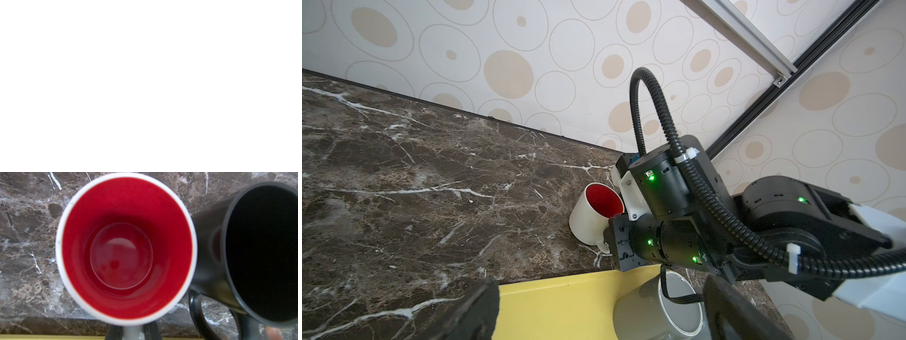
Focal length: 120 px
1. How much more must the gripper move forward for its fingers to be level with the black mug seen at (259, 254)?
32 millimeters.
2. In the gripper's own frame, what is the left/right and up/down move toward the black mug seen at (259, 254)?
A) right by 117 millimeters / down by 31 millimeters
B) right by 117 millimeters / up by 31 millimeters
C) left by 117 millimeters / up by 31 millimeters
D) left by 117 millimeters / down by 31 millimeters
B) right by 117 millimeters / up by 31 millimeters
